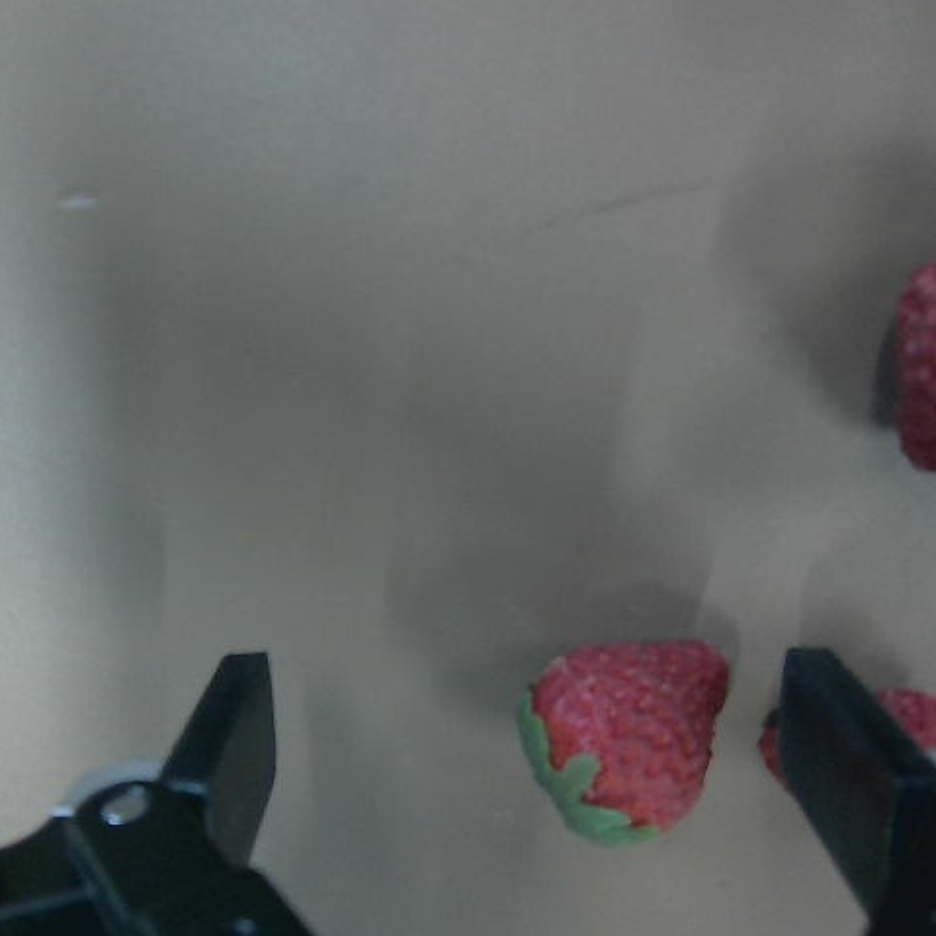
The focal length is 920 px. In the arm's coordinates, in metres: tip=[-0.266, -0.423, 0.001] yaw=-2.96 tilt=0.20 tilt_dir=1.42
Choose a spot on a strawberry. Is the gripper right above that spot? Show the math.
Strawberry: pixel (614, 723)
Where the gripper would land: (524, 686)
Error right in the image ≈ 0.013 m
Error up in the image ≈ 0.009 m (measured in the arm's xy plane; from this camera angle, the point appears below the landing spot)
Image right, in the arm's axes = (cos(yaw), sin(yaw)) = (cos(-2.96), sin(-2.96)) = (-0.984, -0.181)
Image up, in the arm's axes = (-sin(yaw), cos(yaw)) = (0.181, -0.984)
Move = error right × image right + error up × image up = 0.013 × (-0.984, -0.181) + 0.009 × (0.181, -0.984) = (-0.011, -0.011) m
Goal = tip + move = (-0.266, -0.423) + (-0.011, -0.011) = (-0.277, -0.434) m
Length of the move = √((-0.011)² + (-0.011)²) = 0.016 m
Lined up (within 0.02 m)? 0.016 < 0.02, so yes
